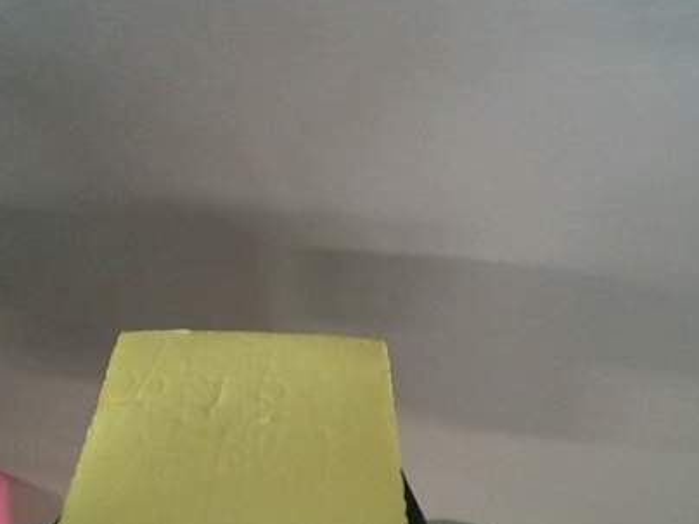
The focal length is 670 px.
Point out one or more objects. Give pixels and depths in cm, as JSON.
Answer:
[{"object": "yellow block", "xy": [237, 483], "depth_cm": 11.7}]

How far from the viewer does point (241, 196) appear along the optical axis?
0.679 feet

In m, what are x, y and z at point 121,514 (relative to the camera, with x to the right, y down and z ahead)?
(-0.038, 0.042, 0.110)

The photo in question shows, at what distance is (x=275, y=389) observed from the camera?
13.7 centimetres

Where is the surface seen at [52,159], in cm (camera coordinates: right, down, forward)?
(-9.4, -3.2, 20.3)

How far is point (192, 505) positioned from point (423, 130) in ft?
0.400

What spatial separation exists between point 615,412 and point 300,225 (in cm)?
12.8

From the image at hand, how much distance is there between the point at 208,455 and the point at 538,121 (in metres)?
0.128

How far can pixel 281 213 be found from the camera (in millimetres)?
209

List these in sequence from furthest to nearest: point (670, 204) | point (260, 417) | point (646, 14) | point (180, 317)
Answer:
point (180, 317) → point (670, 204) → point (646, 14) → point (260, 417)

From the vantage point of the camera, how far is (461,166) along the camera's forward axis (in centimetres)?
19.8

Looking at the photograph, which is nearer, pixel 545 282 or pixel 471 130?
pixel 471 130

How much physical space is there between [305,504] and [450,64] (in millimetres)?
121

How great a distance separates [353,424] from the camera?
0.132 metres

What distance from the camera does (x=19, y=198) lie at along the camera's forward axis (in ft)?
0.692

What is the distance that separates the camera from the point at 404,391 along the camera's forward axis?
24.3cm

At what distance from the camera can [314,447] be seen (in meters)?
0.126

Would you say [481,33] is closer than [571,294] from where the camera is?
Yes
